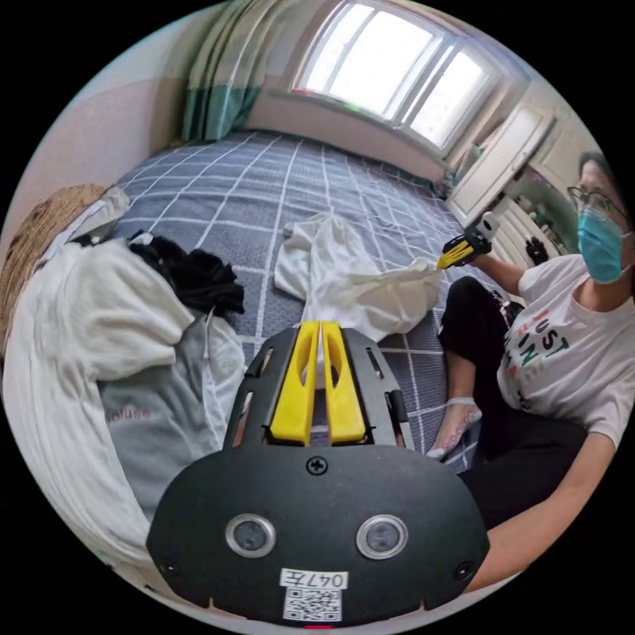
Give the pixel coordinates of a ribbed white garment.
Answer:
[79, 331]

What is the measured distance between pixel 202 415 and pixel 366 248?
0.66 m

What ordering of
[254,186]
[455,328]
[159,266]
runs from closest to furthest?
[159,266] < [455,328] < [254,186]

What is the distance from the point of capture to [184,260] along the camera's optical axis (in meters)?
0.27

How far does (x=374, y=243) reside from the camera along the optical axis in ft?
2.17

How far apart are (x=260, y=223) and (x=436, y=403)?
0.74 m

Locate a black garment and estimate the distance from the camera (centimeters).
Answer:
[191,278], 27.6 centimeters

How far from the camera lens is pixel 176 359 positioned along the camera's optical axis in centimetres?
21.8

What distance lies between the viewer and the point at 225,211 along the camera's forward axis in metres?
0.48

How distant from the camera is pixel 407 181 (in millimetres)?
1426

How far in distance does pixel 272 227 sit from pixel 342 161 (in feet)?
3.77

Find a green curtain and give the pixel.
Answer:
[218,86]

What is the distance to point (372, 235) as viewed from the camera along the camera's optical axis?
68.9 centimetres

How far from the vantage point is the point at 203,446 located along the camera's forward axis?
214mm

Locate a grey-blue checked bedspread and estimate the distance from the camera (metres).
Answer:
(265,178), 0.646 metres

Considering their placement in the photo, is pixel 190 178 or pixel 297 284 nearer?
pixel 297 284

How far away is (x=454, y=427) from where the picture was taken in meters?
0.36

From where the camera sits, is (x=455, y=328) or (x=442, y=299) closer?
(x=455, y=328)

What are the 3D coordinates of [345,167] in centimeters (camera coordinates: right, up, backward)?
(18.2, 107.4, -102.3)

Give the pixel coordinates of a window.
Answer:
(390, 73)

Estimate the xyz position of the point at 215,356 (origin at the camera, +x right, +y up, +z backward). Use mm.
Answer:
(-175, -57, -282)

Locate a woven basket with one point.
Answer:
(40, 225)

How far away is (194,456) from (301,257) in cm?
49.2
